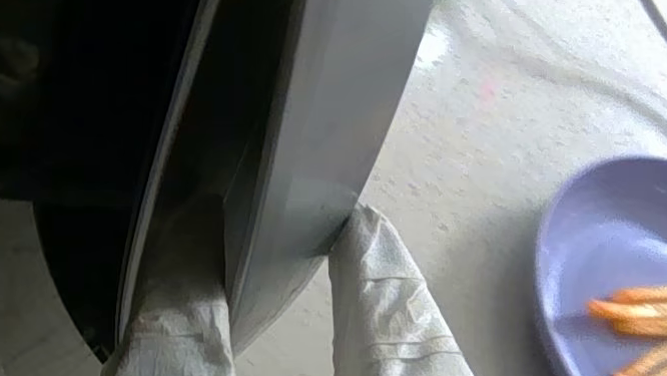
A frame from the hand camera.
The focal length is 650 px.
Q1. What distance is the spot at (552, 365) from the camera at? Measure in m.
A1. roughly 0.320 meters

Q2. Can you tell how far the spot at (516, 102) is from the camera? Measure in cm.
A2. roughly 41.4 centimeters

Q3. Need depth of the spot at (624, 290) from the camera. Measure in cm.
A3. roughly 36.2 centimeters

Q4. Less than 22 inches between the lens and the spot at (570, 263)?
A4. yes

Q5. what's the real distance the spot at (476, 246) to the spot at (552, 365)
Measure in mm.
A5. roughly 70 millimeters

